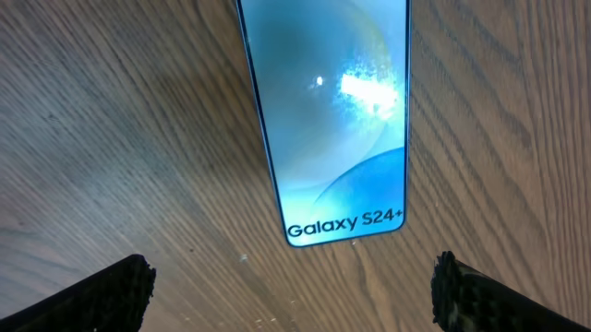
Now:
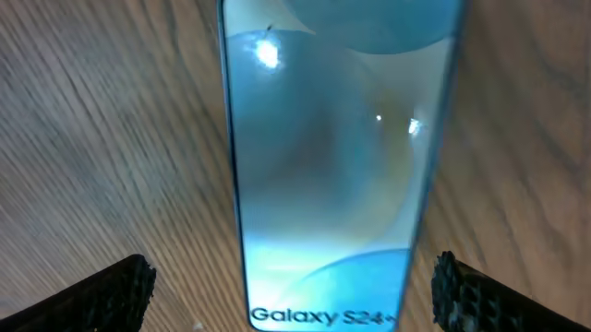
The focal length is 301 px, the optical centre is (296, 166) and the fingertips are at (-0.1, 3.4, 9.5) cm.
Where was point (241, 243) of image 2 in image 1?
[272, 168]
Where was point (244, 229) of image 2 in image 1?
[272, 153]
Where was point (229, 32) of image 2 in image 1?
out of view
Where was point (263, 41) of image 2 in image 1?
out of view
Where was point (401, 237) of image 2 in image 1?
[396, 138]
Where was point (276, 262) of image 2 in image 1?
[301, 180]
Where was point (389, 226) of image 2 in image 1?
[385, 131]
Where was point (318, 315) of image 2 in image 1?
[342, 222]
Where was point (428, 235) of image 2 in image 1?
[416, 136]
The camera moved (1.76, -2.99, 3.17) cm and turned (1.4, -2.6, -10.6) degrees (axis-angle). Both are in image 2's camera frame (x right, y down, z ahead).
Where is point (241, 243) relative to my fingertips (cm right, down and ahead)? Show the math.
In image 1: (272, 168)
Lens distortion: small
With the camera's turn undone = (272, 168) rotated by (-1.4, 2.6, 10.6) degrees = (285, 172)
Shift in y = 172 - 243 = -71 px
Pixels from centre = 172 - 166 = 6 px
Depth = (focal length * move down - pixels from centre * move ahead) / shift = (301 * (-2.99) - 6 * 3.17) / (-71) = (-899.99 - 19.02) / (-71) = -919.01 / (-71) = 12.9 cm
Right of the camera = (x - centre x) * depth / focal length = (241 - 296) * 12.9 / 301 = -2.4 cm
Down from the camera = (y - centre y) * depth / focal length = (243 - 166) * 12.9 / 301 = 3.3 cm
Offset = (right, down, depth) - fingertips = (-2.4, 3.3, 12.9) - (-0.1, 3.4, 9.5) = (-2.3, -0.1, 3.4) cm
Between the fingers? no
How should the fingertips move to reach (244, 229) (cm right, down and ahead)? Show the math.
In image 1: (272, 153)
Lens distortion: small
With the camera's turn undone = (272, 153) rotated by (-1.4, 2.6, 10.6) degrees = (288, 157)
Shift in y = 157 - 229 = -72 px
Pixels from centre = 157 - 166 = -9 px
Depth = (focal length * move down - pixels from centre * move ahead) / shift = (301 * (-2.99) - (-9) * 3.17) / (-72) = (-899.99 - (-28.53)) / (-72) = -871.46 / (-72) = 12.1 cm
Right of the camera = (x - centre x) * depth / focal length = (244 - 296) * 12.1 / 301 = -2.1 cm
Down from the camera = (y - centre y) * depth / focal length = (229 - 166) * 12.1 / 301 = 2.5 cm
Offset = (right, down, depth) - fingertips = (-2.1, 2.5, 12.1) - (-0.1, 3.4, 9.5) = (-2.0, -0.9, 2.6) cm
Between the fingers? no
